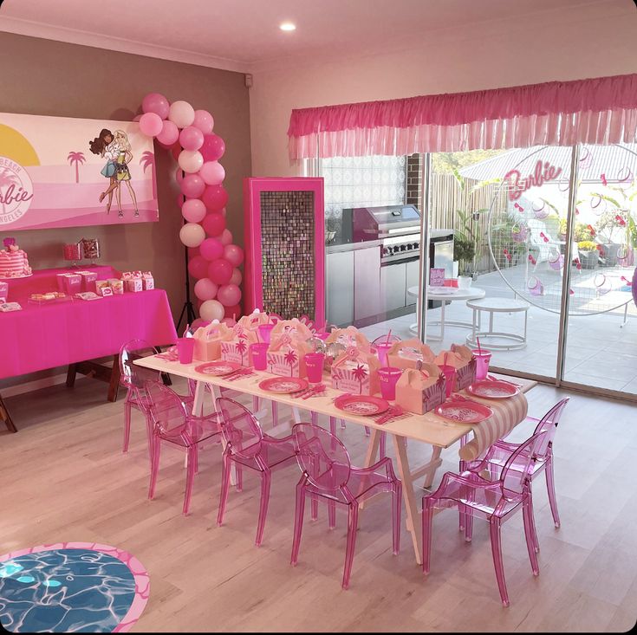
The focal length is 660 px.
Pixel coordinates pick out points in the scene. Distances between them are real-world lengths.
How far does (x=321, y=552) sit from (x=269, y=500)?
0.61m

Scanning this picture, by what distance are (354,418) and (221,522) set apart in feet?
3.29

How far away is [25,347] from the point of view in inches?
185

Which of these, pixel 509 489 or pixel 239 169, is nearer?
pixel 509 489

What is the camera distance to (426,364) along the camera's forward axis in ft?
10.6

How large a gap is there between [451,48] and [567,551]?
4.25 meters

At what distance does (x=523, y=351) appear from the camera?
5934 mm

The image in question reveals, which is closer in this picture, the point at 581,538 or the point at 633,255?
the point at 581,538

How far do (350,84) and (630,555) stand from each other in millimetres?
4872

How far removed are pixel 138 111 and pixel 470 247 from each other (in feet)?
11.1

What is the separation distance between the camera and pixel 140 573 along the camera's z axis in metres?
3.02

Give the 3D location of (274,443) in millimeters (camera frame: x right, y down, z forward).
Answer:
(-229, 656, 3398)

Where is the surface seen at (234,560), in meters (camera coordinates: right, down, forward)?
(-0.40, 1.16, 3.13)

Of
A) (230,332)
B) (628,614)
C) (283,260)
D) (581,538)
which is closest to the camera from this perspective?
(628,614)

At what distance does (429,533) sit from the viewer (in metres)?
2.95

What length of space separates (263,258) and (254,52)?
2.01 m

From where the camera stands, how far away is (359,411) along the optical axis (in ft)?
10.2

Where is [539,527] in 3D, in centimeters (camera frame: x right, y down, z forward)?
(114, 109, 339)

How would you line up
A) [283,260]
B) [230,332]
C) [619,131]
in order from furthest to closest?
[283,260] > [619,131] > [230,332]

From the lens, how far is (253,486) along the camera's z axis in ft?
12.8

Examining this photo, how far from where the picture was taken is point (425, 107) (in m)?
5.85

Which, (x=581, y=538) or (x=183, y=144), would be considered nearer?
(x=581, y=538)

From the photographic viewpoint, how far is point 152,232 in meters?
6.47
